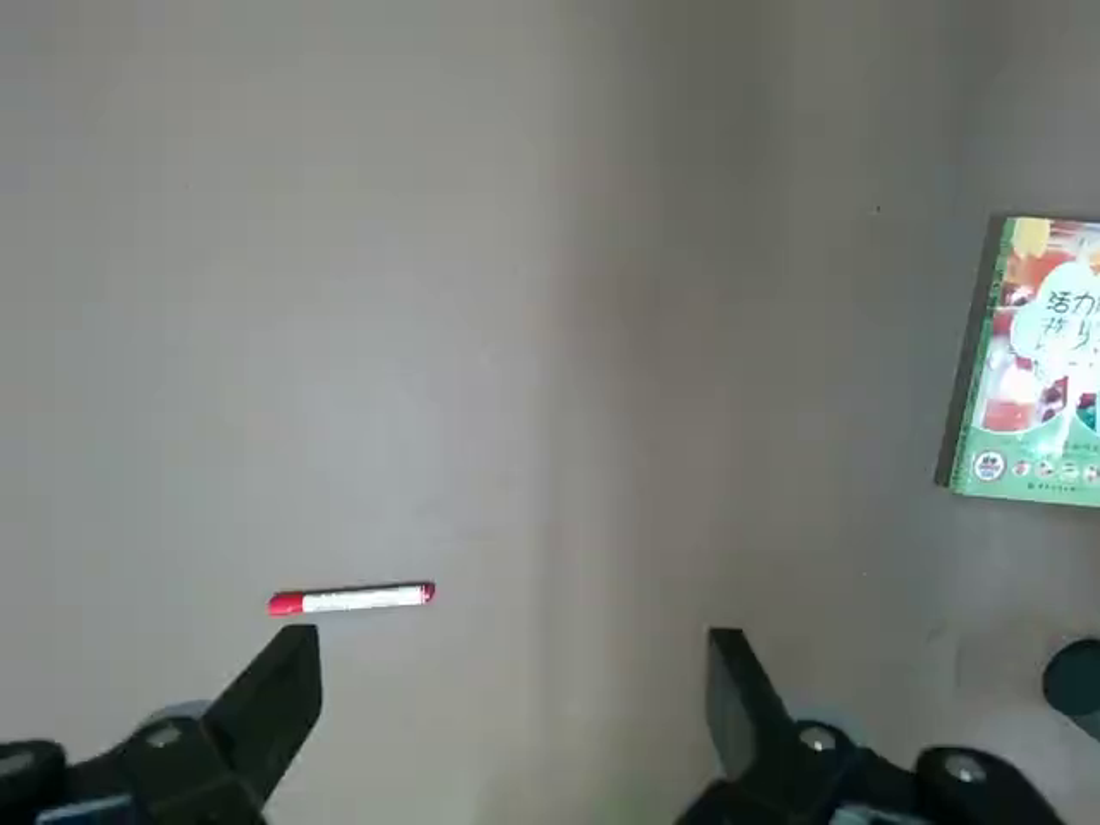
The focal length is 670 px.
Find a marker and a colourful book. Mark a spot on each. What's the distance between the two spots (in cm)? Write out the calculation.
Marker: at (287, 602), depth: about 59.8 cm
Colourful book: at (1021, 439), depth: about 58.1 cm
Offset across the image: about 66.8 cm
Depth offset = 59.8 - 58.1 = 1.7 cm
Distance = sqrt(offset across the image^2 + depth offset^2) = sqrt(66.8^2 + 1.7^2) = 66.8 cm
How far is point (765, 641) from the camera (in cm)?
62.8
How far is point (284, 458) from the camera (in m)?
0.57
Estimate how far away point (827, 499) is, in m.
0.60
